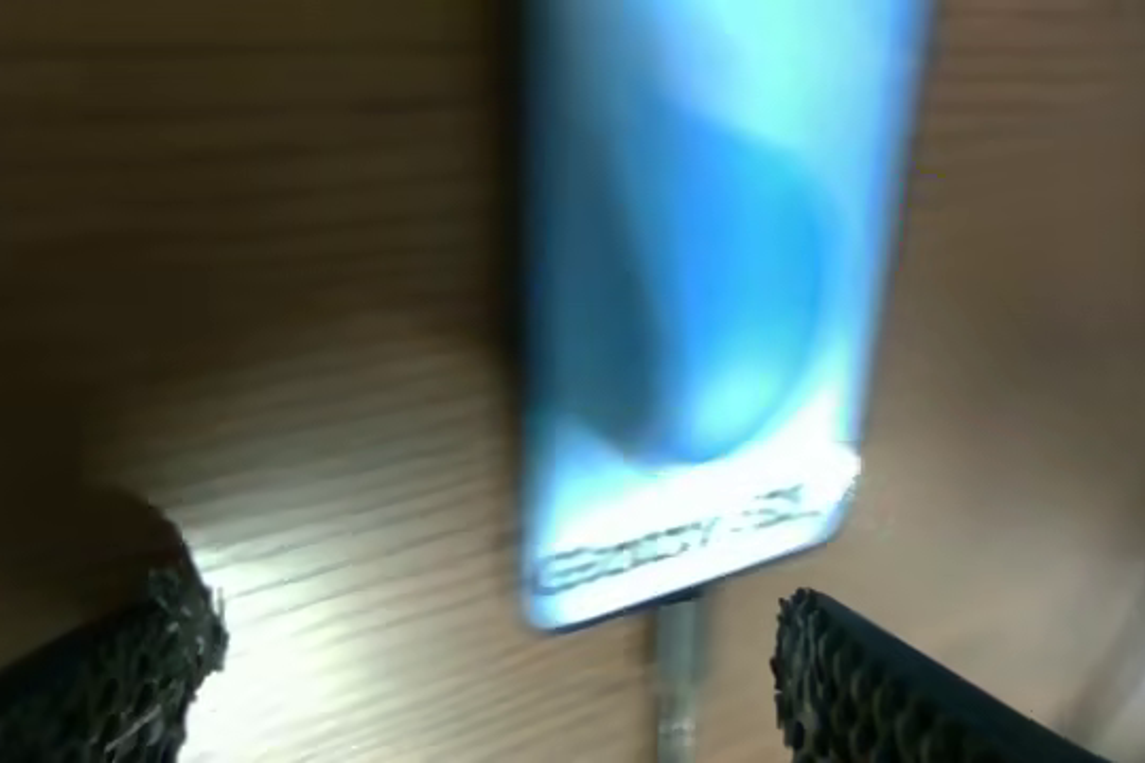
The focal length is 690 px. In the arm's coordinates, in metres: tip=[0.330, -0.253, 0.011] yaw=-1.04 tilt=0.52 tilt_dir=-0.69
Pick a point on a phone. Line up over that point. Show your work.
Phone: pixel (711, 297)
Going straight down, the gripper lands at: (436, 565)
Offset right in the image ≈ 0.044 m
Offset up in the image ≈ 0.041 m
Image right, in the arm's axes = (cos(yaw), sin(yaw)) = (cos(-1.04), sin(-1.04)) = (0.506, -0.862)
Image up, in the arm's axes = (-sin(yaw), cos(yaw)) = (0.862, 0.506)
Move = offset right · image right + offset up · image up = 0.044 · (0.506, -0.862) + 0.041 · (0.862, 0.506) = (0.058, -0.017) m
New position = tip + move = (0.330, -0.253) + (0.058, -0.017) = (0.388, -0.270) m
Length of the move = √(0.058² + (-0.017)²) = 0.060 m
Lined up to begin with (within 0.02 m)? 0.060 ≥ 0.02, so no
